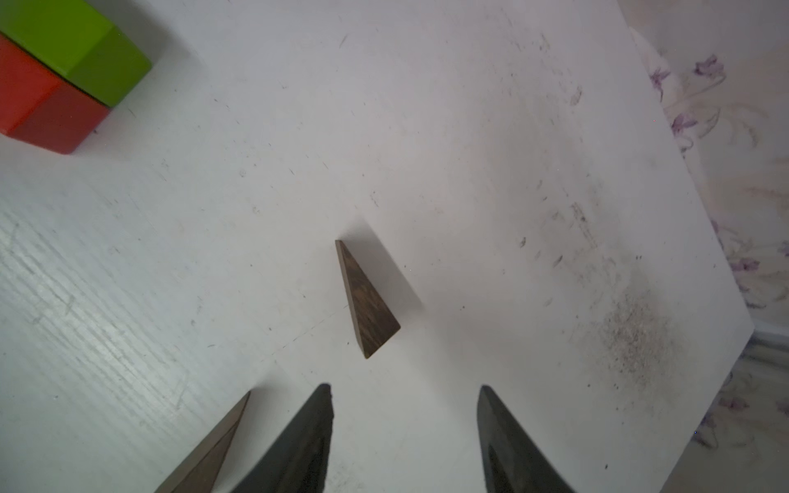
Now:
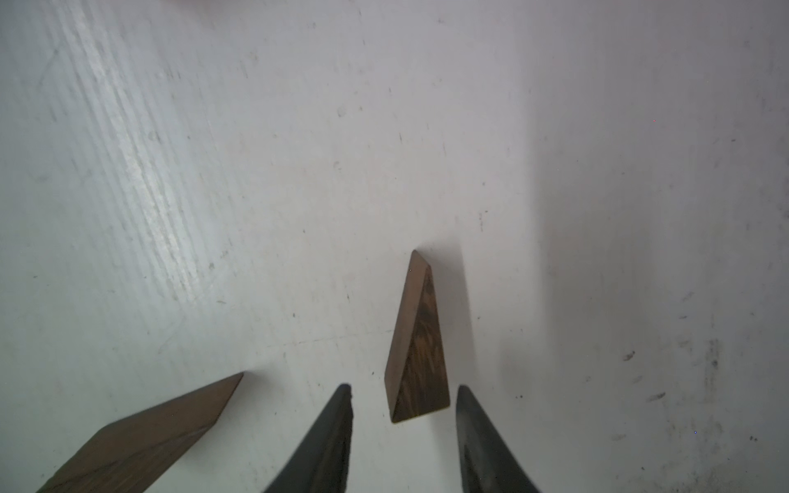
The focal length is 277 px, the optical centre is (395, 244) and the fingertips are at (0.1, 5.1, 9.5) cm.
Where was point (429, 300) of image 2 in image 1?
[351, 262]
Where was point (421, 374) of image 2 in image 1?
[369, 314]
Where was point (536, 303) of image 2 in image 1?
[439, 237]
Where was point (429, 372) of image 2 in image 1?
[374, 310]
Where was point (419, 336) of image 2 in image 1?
[355, 289]
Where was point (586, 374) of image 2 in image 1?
[499, 269]
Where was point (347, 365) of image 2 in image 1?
[326, 347]
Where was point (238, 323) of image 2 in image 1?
[231, 355]
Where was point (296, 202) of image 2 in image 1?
[236, 248]
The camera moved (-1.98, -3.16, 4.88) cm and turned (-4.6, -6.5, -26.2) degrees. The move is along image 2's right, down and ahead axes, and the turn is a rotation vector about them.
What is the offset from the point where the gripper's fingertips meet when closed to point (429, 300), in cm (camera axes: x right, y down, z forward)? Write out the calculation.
In image 1: (351, 262)
Lens distortion: small
Without the rotation = (351, 262) rotated by (4.6, 6.5, 26.2) degrees = (383, 226)
Shift in y = 226 - 300 = -74 px
Pixels from centre = 226 - 244 = -18 px
Depth = (focal length × move down - pixels from centre × move ahead) / shift = (277 × (-3.16) - (-18) × 4.88) / (-74) = (-875.32 - (-87.84)) / (-74) = -787.48 / (-74) = 10.6 cm
Right of the camera = (x - centre x) × depth / focal length = (429 - 395) × 10.6 / 277 = 1.3 cm
Down from the camera = (y - centre y) × depth / focal length = (300 - 244) × 10.6 / 277 = 2.1 cm
Offset = (right, down, depth) - fingertips = (1.3, 2.1, 10.6) - (0.1, 5.1, 9.5) = (1.2, -3.0, 1.1) cm
Would the fingertips close on that exact spot? no
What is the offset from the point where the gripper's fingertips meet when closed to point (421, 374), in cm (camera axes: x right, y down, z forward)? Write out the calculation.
In image 1: (369, 314)
Lens distortion: small
Without the rotation = (369, 314) rotated by (4.6, 6.5, 26.2) degrees = (377, 280)
Shift in y = 280 - 374 = -94 px
Pixels from centre = 280 - 244 = 36 px
Depth = (focal length × move down - pixels from centre × move ahead) / shift = (277 × (-3.16) - 36 × 4.88) / (-94) = (-875.32 - 175.68) / (-94) = -1051 / (-94) = 11.2 cm
Right of the camera ≈ 1.1 cm
Down from the camera ≈ 4.9 cm
Offset = (right, down, depth) - fingertips = (1.1, 4.9, 11.2) - (0.1, 5.1, 9.5) = (1.0, -0.2, 1.7) cm
Would the fingertips close on that exact spot? no
